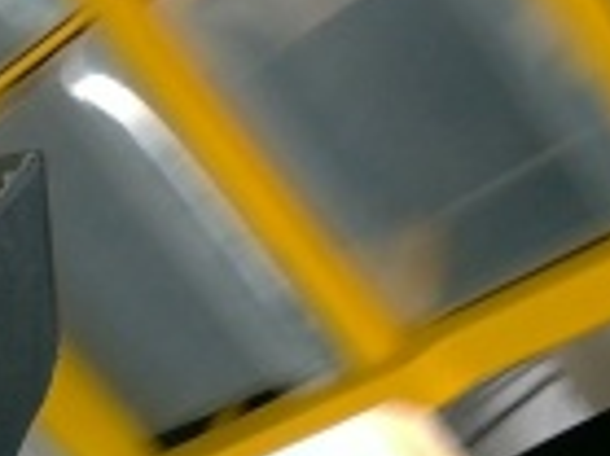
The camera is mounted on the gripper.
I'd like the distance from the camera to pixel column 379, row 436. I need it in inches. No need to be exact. 20
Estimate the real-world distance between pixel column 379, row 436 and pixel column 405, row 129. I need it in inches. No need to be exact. 12
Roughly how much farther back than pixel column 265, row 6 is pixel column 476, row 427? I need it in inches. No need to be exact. 60
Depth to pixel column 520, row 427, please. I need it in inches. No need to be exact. 68
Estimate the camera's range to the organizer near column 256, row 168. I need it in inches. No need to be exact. 10
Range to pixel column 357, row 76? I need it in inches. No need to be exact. 9
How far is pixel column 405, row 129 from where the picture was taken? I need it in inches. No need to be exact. 9
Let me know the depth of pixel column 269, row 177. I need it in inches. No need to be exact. 10
